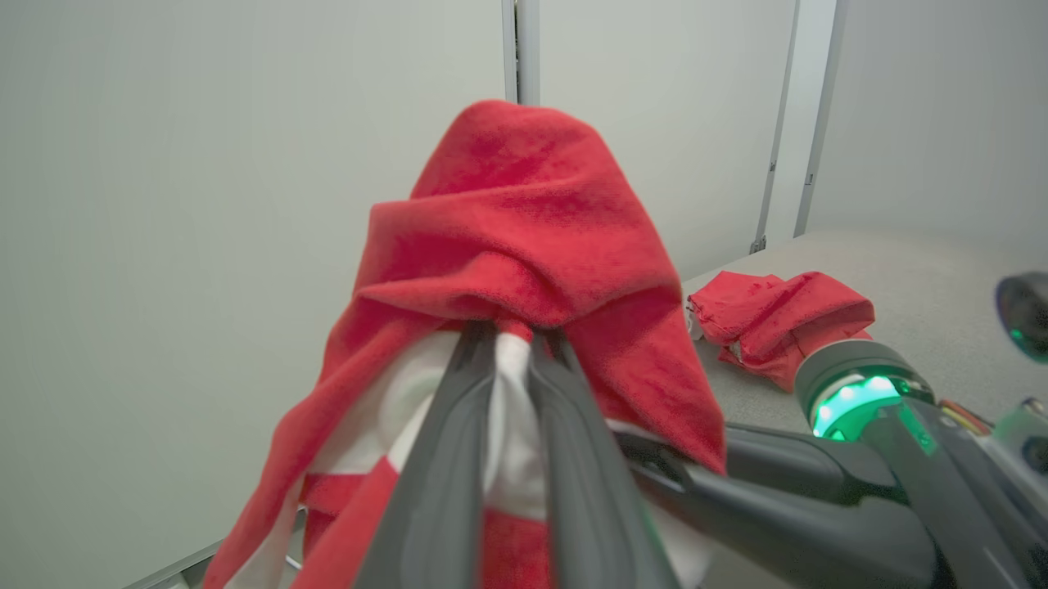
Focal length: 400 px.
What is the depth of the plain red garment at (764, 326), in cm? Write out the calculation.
Actual span ≈ 14.7 cm
Edge pixels: (719, 357), (833, 279)
Apparent span = sqrt((833 - 719)^2 + (357 - 279)^2) = 138 px
Depth = focal length * actual span / apparent span = 400 * 14.7 / 138 = 42.6 cm
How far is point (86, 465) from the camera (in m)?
0.48
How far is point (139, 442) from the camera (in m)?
0.51
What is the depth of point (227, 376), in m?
0.56
